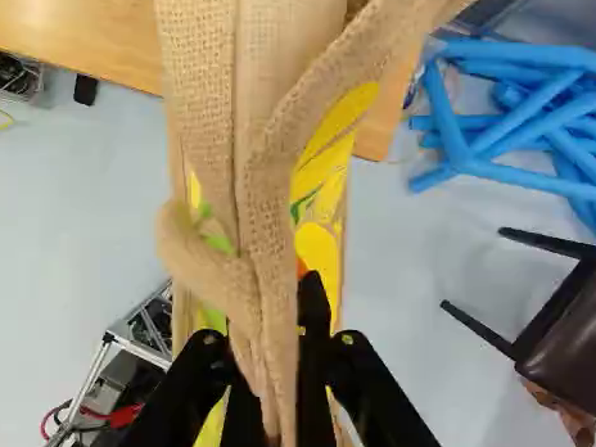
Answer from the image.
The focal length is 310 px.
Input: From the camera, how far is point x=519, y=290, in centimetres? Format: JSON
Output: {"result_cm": 133.8}
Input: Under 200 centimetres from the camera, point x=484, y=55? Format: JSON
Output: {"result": true}
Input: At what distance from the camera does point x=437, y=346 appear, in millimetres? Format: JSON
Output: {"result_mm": 1336}
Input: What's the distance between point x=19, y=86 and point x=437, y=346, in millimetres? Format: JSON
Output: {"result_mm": 1875}
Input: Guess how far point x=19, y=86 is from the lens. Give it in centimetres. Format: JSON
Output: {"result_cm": 97.8}
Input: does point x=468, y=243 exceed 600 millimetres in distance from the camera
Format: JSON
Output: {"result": true}
